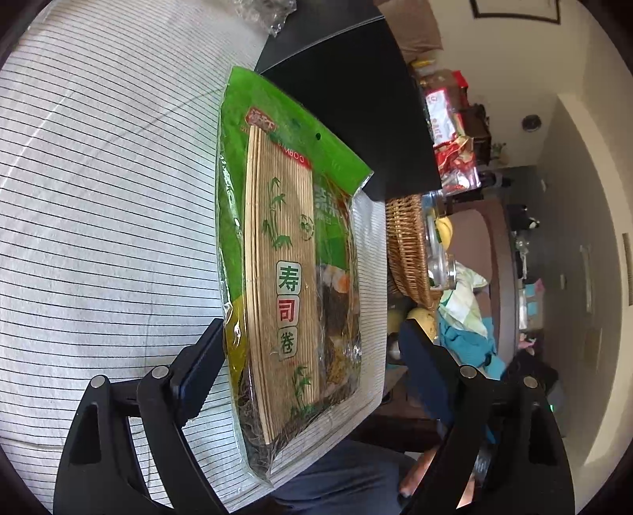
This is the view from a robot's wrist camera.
is point x=220, y=309 behind point x=287, y=205 depth-wise
Options: Yes | No

No

is point x=224, y=437 behind point x=474, y=223 depth-wise
Options: No | Yes

No

is point x=133, y=155 behind point x=407, y=228 depth-wise
Options: Yes | No

No

Need depth of point x=117, y=286 from the camera.
Options: 0.031 meters | 0.068 meters

0.068 meters

Give the 3D distance separating point x=287, y=205 and point x=224, y=437.
Options: 0.133 meters | 0.072 meters

0.133 meters

